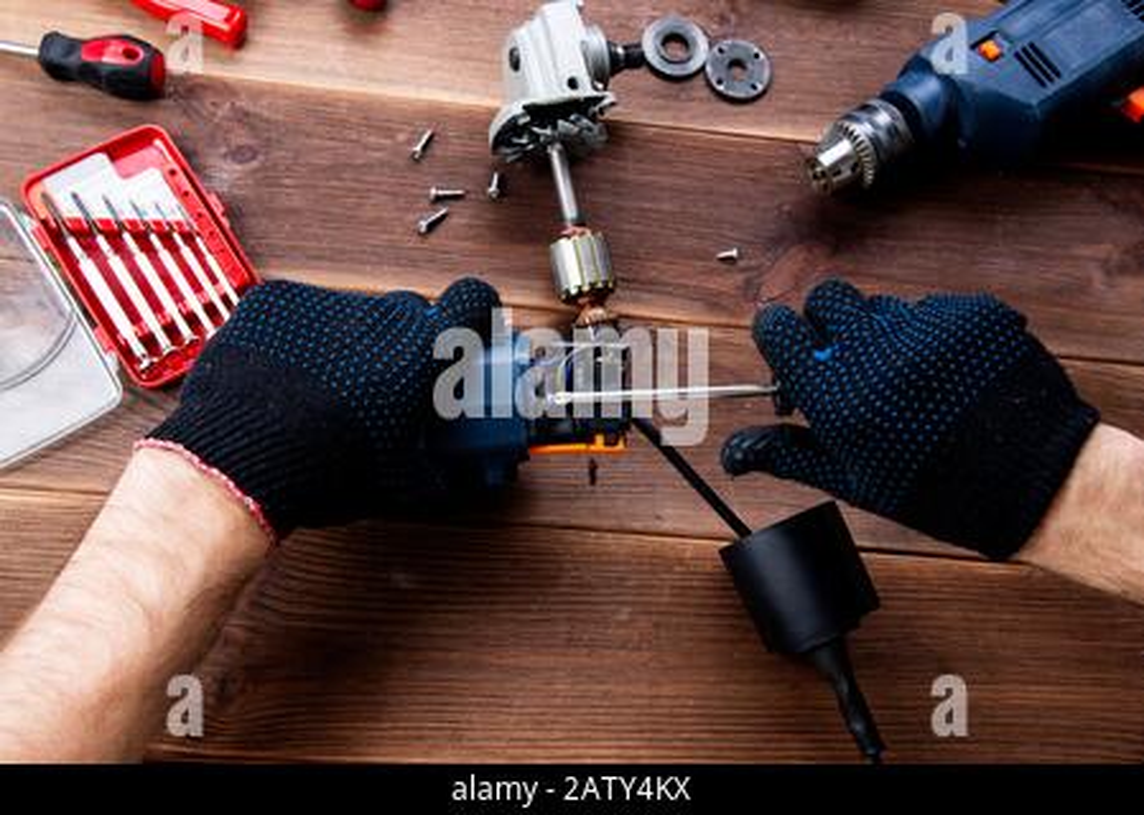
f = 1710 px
Which is at less depth: the screwdriver bit set at (141, 250) or the knit work glove at (918, 413)?
the knit work glove

Which is at less depth: point (727, 169) or point (526, 434)?
point (526, 434)

Using depth, how far is the black cylindrical tool part at (811, 602) from the knit work glove at (918, 413)?
12.4 cm

Tell me how far it is between the red tool case at (194, 205) and point (526, 434).
23.3 cm

please estimate depth for the red tool case at (194, 205)
91.4 cm

Judging from the image, how far is the screwdriver bit set at (141, 250) from point (337, 701)?
26.1 cm

